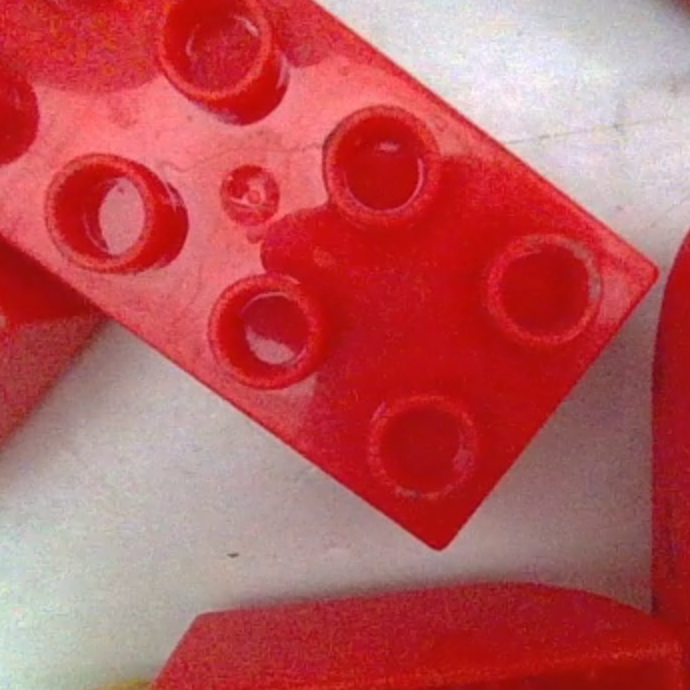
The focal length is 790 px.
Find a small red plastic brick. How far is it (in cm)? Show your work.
Pixel: (151, 117)
Edge pixels: (139, 335), (356, 36)
Span in pixels = sqrt((356 - 139)^2 + (335 - 36)^2) = 369 px
Physical span ≈ 3.1 cm
Distance from the camera = focal length * physical span / span in pixels = 790 * 3.1 / 369 = 6.6 cm
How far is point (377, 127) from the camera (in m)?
0.064
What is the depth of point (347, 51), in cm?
6.5
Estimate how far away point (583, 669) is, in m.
0.069
